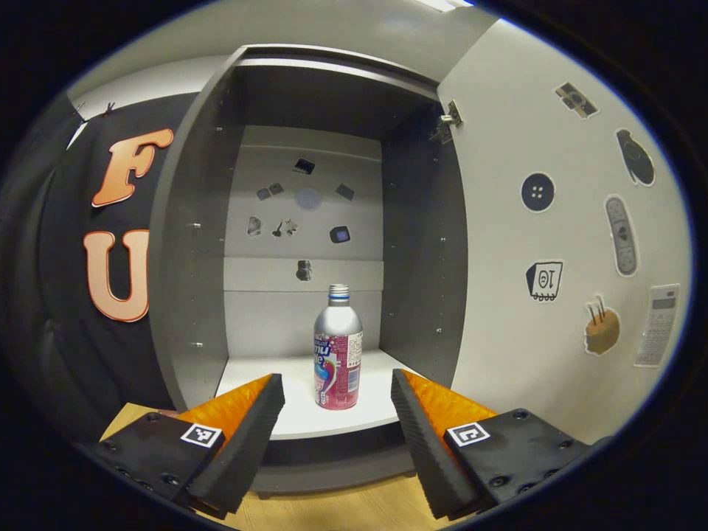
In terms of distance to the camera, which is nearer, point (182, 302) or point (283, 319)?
point (182, 302)

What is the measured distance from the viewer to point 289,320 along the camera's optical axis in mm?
451

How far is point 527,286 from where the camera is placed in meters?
0.195

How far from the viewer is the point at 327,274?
0.476m

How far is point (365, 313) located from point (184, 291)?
14.81 inches

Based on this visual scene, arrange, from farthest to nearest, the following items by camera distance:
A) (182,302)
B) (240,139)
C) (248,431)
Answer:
1. (240,139)
2. (182,302)
3. (248,431)

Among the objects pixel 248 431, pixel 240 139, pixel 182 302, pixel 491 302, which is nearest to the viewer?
pixel 248 431

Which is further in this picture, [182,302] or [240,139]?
[240,139]

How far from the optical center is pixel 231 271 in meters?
0.415

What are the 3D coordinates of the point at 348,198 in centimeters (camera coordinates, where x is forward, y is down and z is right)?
(50.2, -16.8, -1.1)

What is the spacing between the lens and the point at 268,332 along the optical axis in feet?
1.436

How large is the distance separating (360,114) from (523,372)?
0.570 m

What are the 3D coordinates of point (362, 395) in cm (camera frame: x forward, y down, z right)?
(30.3, 22.1, 1.6)

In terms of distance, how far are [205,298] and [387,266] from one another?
0.359 meters

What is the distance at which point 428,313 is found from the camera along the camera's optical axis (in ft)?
1.210

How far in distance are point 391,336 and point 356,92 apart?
55.1 cm

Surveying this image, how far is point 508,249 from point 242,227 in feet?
1.480

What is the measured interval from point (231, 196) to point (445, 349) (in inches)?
20.04

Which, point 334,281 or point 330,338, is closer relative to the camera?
point 330,338

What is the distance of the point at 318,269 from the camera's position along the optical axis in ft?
1.543

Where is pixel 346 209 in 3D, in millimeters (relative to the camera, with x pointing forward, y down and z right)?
(499, -139, -16)

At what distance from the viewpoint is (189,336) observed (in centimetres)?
19.6

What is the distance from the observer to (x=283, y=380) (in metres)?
0.340
